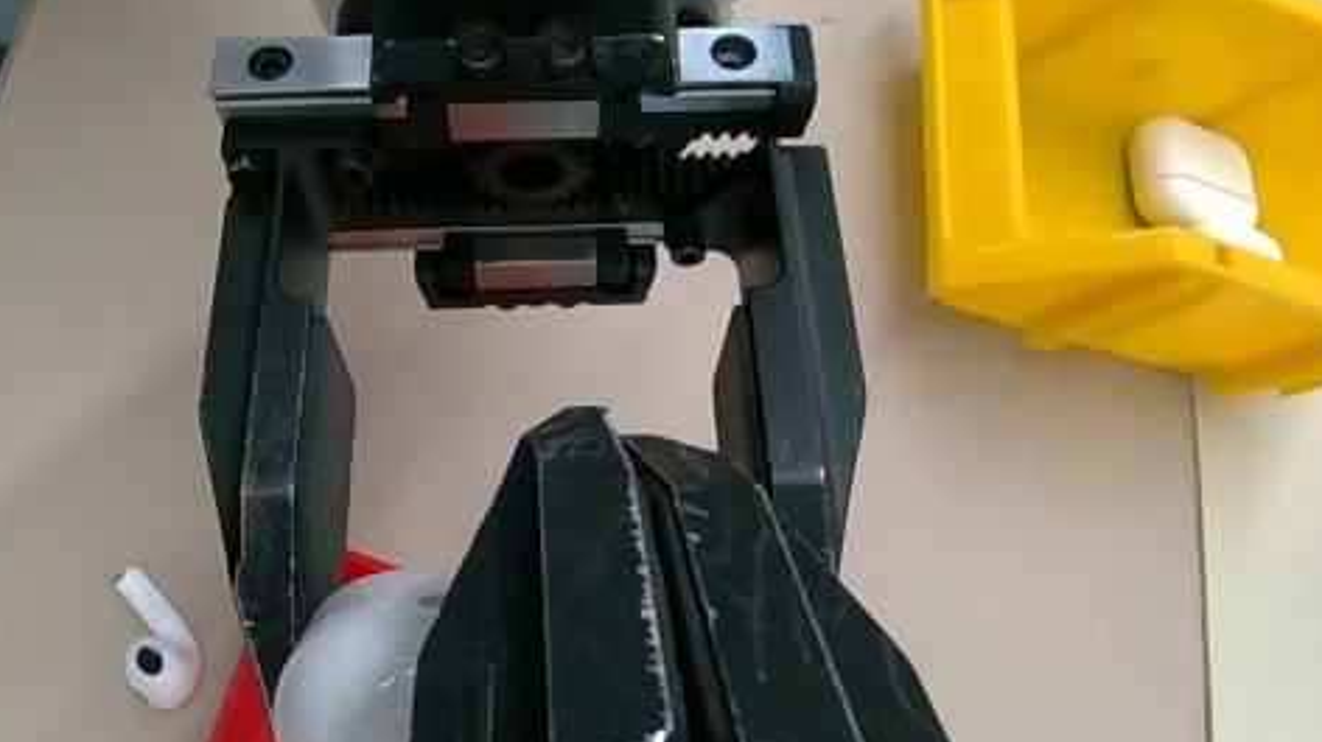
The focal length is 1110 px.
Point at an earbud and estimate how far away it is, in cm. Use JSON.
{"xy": [163, 662], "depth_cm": 23.5}
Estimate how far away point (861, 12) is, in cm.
37.0
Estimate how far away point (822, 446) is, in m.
0.125
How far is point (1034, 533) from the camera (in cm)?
34.1
